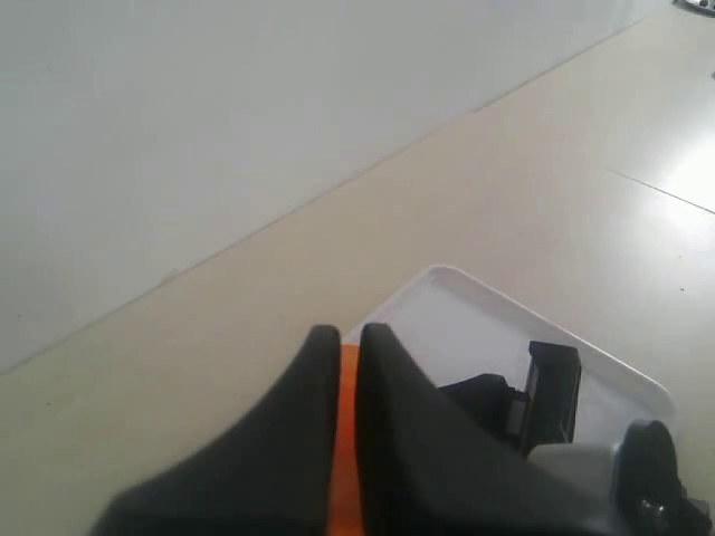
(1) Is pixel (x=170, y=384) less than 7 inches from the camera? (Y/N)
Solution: N
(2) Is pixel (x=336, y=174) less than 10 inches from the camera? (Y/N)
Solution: N
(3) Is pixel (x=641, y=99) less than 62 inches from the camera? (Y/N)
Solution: Y
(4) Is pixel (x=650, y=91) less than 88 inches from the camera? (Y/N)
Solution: Y
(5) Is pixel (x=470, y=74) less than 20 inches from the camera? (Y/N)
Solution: N
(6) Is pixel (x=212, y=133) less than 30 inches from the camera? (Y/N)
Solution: Y
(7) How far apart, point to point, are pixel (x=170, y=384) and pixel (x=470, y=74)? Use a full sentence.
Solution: The 3D distance between pixel (x=170, y=384) and pixel (x=470, y=74) comes to 22 inches.
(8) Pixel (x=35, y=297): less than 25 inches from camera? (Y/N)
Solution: Y
